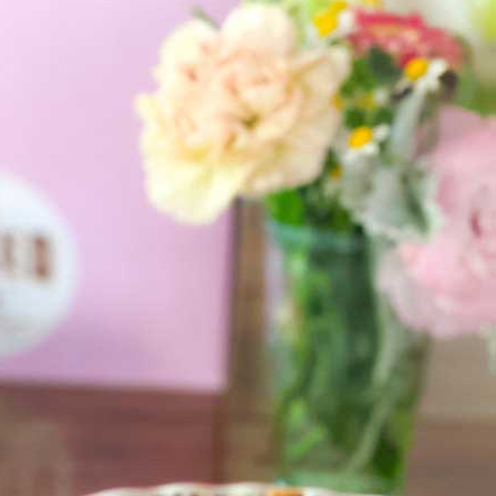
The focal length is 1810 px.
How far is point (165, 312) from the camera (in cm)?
92.0
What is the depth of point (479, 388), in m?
0.97
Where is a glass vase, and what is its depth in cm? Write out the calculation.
Position in the image: (338, 364)
Edges: (311, 227), (360, 489)
Size in the image = sqrt((360 - 311)^2 + (489 - 227)^2) = 267 px
Physical size ≈ 12.2 cm
Distance from the camera = focal length * physical size / size in the image = 1810 * 12.2 / 267 = 82.7 cm
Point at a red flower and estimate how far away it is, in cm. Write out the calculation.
Position in the image: (404, 37)
Edges: (354, 26), (462, 52)
Size in the image = sqrt((462 - 354)^2 + (52 - 26)^2) = 111 px
Physical size ≈ 4.8 cm
Distance from the camera = focal length * physical size / size in the image = 1810 * 4.8 / 111 = 78.3 cm
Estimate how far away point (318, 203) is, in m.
0.80
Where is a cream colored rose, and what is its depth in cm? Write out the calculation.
Position in the image: (238, 111)
Edges: (150, 199), (328, 46)
Size in the image = sqrt((328 - 150)^2 + (199 - 46)^2) = 235 px
Physical size ≈ 9.8 cm
Distance from the camera = focal length * physical size / size in the image = 1810 * 9.8 / 235 = 75.5 cm
